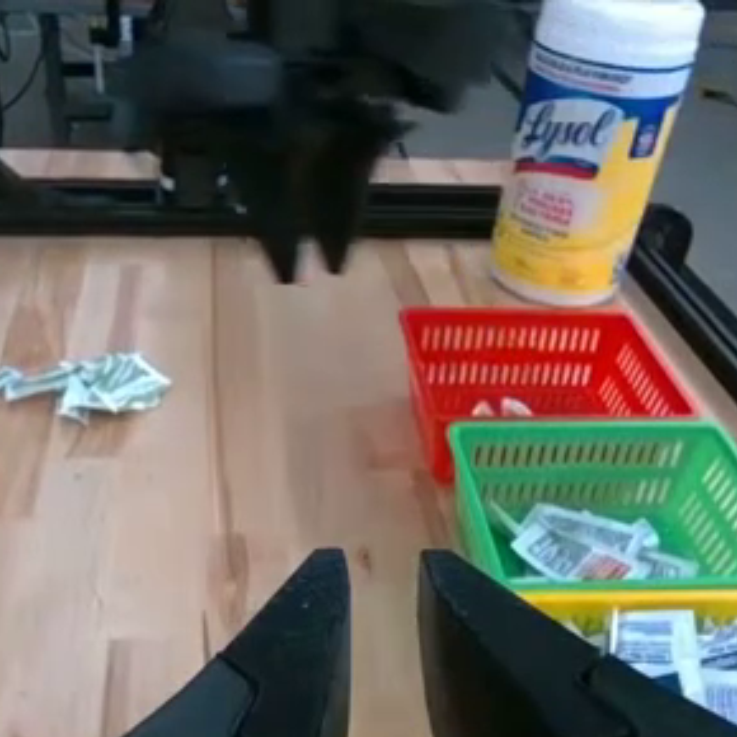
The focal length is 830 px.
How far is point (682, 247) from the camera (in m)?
0.721
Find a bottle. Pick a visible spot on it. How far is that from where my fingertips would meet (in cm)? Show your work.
Where the fingertips would meet: pixel (406, 600), depth ~ 10.9 cm
Bottle: pixel (613, 47), depth ~ 52.7 cm
Ahead = object depth - fingertip depth = 52.7 - 10.9 = 41.8 cm
Right of the fingertips ~ 17.4 cm
Down from the fingertips ~ -28.3 cm
Distance = sqrt(ahead**2 + right**2 + down**2) = sqrt(41.8**2 + 17.4**2 + (-28.3)**2) = 53.4 cm
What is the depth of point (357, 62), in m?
0.336
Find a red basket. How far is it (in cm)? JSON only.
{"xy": [573, 364], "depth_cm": 54.5}
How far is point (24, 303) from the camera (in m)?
0.592
